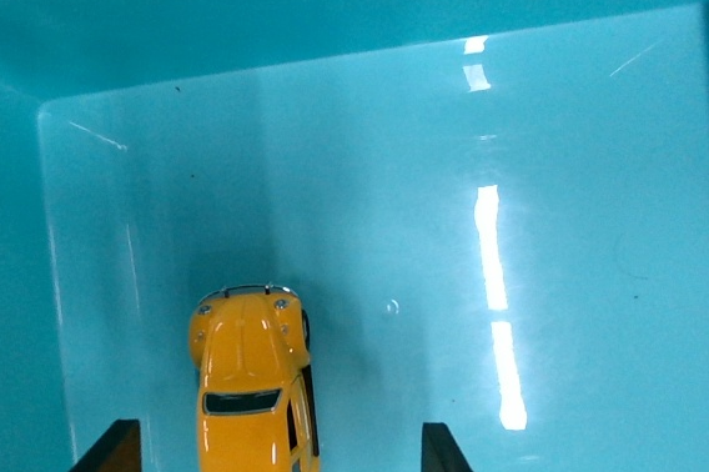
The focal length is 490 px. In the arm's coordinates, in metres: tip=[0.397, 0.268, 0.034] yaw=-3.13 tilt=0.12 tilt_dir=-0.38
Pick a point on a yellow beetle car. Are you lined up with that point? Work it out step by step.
Yellow beetle car: at (250, 331)
Spot straight below the gripper: (283, 433)
Offset right in the picture: about -0.014 m
Offset up in the picture: about 0.032 m
Picture right, in the arm's axes = (cos(yaw), sin(yaw)) = (cos(-3.13), sin(-3.13)) = (-1.000, -0.012)
Picture up, in the arm's axes = (-sin(yaw), cos(yaw)) = (0.012, -1.000)
Move = offset right * picture right + offset up * picture up = -0.014 * (-1.000, -0.012) + 0.032 * (0.012, -1.000) = (0.014, -0.032) m
Target = tip + move = (0.397, 0.268) + (0.014, -0.032) = (0.411, 0.236) m
Distance to move = sqrt(0.014^2 + (-0.032)^2) = 0.035 m
Lined up (within 0.02 m)? 0.035 >= 0.02, so no
